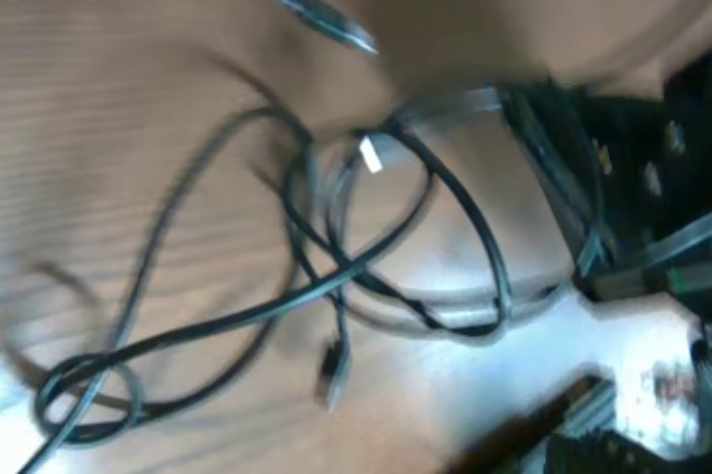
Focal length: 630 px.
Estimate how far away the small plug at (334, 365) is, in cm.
36.7
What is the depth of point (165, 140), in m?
0.28
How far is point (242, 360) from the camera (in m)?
0.32
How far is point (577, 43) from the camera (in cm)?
50.1
